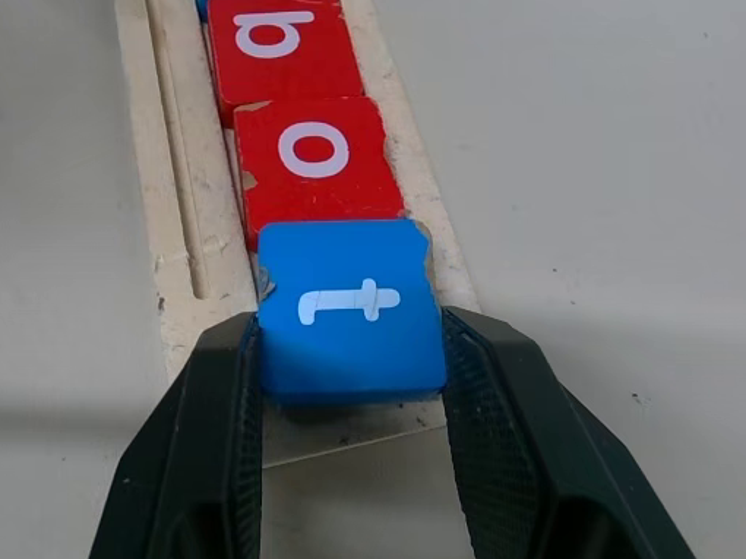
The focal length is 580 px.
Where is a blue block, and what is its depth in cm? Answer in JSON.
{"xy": [348, 309], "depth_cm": 9.2}
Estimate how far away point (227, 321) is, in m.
0.094
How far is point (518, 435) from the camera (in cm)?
6.4
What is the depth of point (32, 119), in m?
0.122
